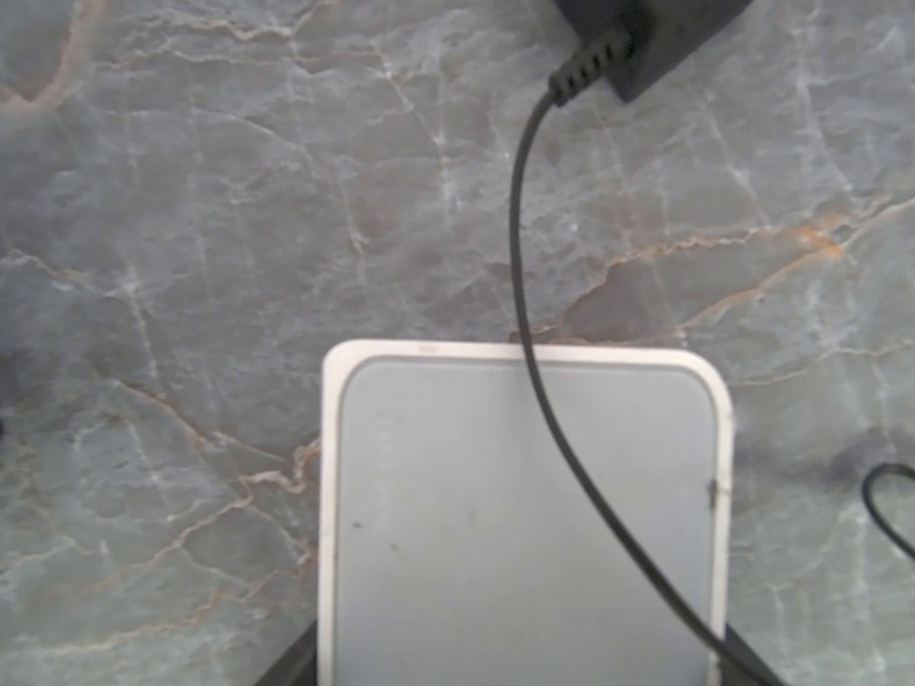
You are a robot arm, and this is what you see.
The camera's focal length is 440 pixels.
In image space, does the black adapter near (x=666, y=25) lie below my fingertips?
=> no
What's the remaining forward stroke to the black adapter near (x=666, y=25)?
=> 3.6 cm
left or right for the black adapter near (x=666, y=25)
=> right
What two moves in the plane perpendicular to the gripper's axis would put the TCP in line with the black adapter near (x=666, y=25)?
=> right: 3.0 cm, then up: 10.6 cm
